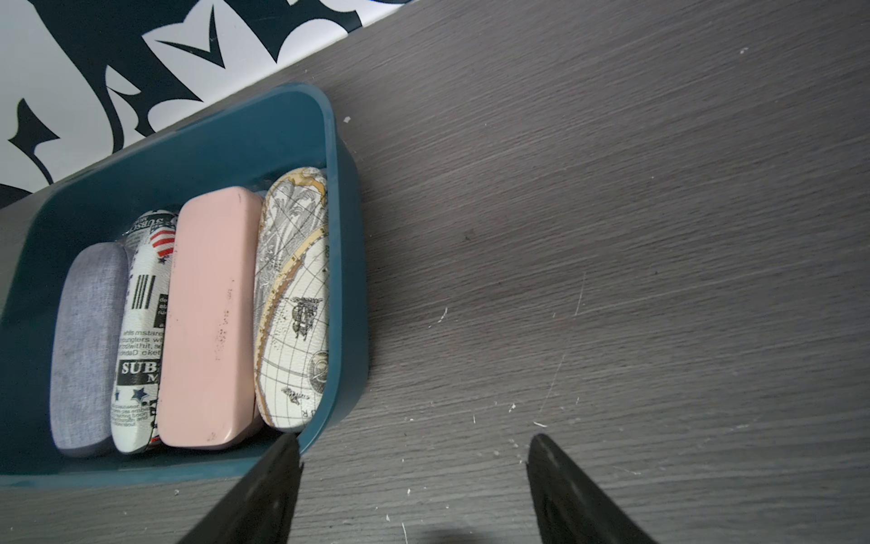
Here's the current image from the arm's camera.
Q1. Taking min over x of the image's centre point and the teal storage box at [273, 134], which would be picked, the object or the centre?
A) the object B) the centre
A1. A)

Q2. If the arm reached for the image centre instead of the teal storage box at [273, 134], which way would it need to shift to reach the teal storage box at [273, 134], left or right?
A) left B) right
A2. A)

